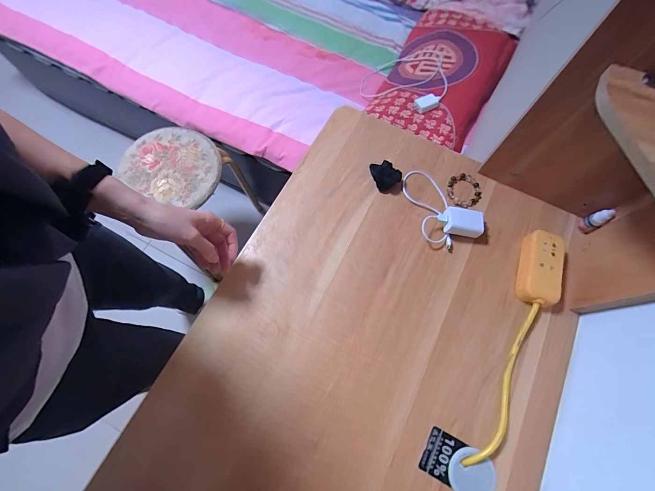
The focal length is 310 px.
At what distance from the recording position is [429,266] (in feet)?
1.759

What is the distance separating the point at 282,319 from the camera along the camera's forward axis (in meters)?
0.504

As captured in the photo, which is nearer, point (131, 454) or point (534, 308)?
point (131, 454)

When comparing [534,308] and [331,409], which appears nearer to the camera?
[331,409]

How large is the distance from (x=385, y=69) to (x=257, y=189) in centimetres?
69.4

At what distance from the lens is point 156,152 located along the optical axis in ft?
3.087

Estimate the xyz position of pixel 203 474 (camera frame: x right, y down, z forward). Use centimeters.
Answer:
(-16.4, 30.5, 41.6)

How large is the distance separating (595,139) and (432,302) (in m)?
0.322

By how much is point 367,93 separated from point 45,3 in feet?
5.103

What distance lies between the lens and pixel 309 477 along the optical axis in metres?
0.429

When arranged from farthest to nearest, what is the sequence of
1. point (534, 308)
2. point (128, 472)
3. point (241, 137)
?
point (241, 137) → point (534, 308) → point (128, 472)

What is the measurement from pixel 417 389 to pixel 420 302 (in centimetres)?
13.1

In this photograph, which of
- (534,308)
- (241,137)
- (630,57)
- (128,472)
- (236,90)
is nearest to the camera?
(630,57)

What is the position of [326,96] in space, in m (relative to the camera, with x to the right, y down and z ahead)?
(-0.002, -0.523, 1.101)

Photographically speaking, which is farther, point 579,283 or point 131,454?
point 579,283

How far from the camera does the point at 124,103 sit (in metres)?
1.228

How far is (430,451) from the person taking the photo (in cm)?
44.6

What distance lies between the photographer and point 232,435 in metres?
0.443

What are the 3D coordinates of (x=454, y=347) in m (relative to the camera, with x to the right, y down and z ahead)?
(0.200, 0.159, 0.491)

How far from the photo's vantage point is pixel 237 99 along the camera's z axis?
1.232m

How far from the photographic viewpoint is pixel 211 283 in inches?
49.71

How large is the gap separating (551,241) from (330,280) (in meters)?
0.381

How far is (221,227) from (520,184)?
53.5 cm
